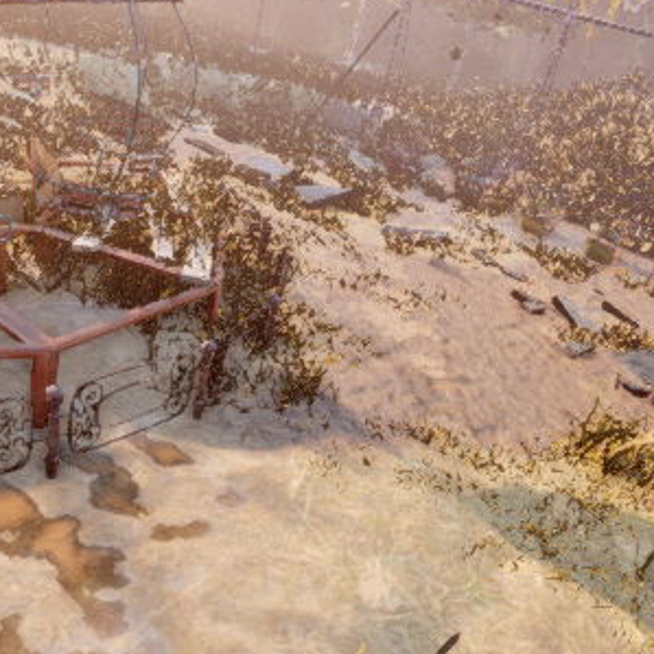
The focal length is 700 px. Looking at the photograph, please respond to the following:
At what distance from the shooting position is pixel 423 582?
20.2ft

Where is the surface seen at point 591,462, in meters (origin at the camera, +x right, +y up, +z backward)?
(3.81, -2.00, -9.90)

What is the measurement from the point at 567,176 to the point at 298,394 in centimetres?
2406

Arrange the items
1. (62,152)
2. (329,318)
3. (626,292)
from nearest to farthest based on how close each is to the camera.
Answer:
(329,318), (62,152), (626,292)

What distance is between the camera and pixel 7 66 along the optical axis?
21455mm

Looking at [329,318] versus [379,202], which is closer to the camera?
[329,318]

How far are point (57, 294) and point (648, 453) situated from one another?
8467mm

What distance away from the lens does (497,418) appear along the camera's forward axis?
32.2 ft

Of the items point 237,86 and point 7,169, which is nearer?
point 7,169

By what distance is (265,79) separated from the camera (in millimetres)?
33277

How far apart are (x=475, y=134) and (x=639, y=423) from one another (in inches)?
1100

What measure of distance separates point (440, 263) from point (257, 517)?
1164cm

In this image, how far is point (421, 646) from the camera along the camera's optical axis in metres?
5.42

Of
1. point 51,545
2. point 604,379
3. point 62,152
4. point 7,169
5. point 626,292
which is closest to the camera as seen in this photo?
point 51,545

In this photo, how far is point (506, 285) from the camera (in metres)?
17.4

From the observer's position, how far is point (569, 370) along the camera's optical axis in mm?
13112

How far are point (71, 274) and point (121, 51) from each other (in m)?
22.5

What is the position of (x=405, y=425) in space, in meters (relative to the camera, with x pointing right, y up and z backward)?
(0.98, -1.28, -8.68)

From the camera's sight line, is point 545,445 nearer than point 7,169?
Yes

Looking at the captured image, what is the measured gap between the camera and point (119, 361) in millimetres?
8642

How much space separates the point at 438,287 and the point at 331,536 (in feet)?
32.9

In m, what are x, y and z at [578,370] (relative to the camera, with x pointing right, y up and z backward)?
(4.71, -0.91, -13.23)

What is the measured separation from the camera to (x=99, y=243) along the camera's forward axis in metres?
9.69
